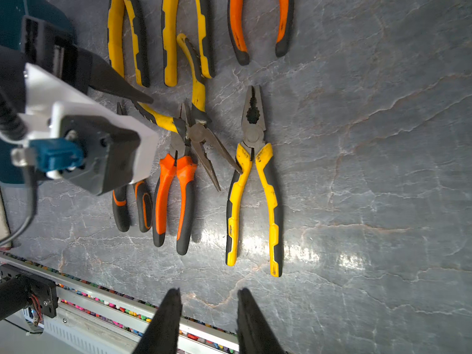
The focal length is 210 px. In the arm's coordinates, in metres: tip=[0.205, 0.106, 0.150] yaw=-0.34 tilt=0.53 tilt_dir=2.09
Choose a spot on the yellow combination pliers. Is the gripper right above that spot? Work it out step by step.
Yellow combination pliers: pixel (272, 196)
Going straight down, the gripper lands at: (261, 217)
Gap right in the image ~ 0.012 m
Gap up in the image ~ 0.024 m
Image right, in the arm's axes = (cos(yaw), sin(yaw)) = (cos(-0.34), sin(-0.34)) = (0.943, -0.333)
Image up, in the arm's axes = (-sin(yaw), cos(yaw)) = (0.333, 0.943)
Move = gap right * image right + gap up * image up = 0.012 * (0.943, -0.333) + 0.024 * (0.333, 0.943) = (0.019, 0.019) m
Target = tip + move = (0.205, 0.106) + (0.019, 0.019) = (0.224, 0.125) m
Distance to move = sqrt(0.019**2 + 0.019**2) = 0.027 m
Lined up (within 0.02 m)? 0.027 >= 0.02, so no
